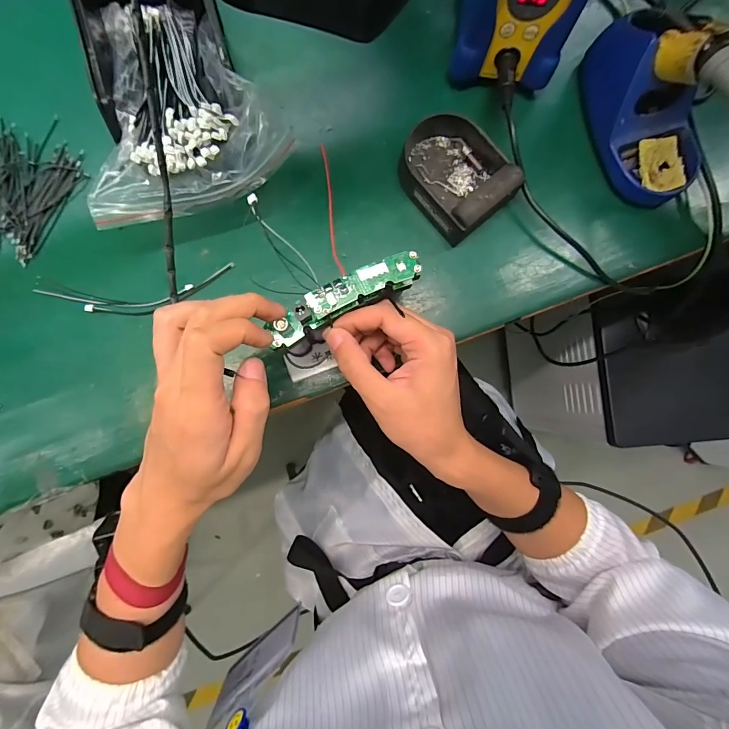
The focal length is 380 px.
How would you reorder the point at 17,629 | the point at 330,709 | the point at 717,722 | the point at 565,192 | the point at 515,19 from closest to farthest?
1. the point at 717,722
2. the point at 330,709
3. the point at 515,19
4. the point at 565,192
5. the point at 17,629

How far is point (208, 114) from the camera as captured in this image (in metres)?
0.291

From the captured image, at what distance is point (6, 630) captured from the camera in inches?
19.38

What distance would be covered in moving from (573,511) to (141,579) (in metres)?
0.342

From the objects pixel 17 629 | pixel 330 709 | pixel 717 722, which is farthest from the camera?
pixel 17 629

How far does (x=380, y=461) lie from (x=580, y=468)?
90.2cm

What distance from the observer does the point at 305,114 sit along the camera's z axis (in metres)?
0.365

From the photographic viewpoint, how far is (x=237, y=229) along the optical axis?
1.169 feet

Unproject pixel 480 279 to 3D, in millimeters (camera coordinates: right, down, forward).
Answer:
(108, -79, 359)

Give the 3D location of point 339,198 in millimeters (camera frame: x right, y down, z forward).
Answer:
(-24, -155, 359)

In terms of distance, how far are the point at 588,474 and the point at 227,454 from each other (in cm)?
115.9

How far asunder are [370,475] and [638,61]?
0.468 m

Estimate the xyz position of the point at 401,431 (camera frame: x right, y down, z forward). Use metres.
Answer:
(0.025, 0.047, 0.266)

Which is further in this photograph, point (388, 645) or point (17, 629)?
point (17, 629)

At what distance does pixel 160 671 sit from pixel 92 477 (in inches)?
6.52

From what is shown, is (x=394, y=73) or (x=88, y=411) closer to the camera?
(x=88, y=411)

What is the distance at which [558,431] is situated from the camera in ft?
3.727

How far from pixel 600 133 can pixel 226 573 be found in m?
1.258

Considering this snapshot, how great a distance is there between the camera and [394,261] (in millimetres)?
262

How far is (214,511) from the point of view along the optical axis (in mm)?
1105

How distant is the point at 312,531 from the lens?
0.535 m

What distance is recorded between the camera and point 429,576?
13.25 inches
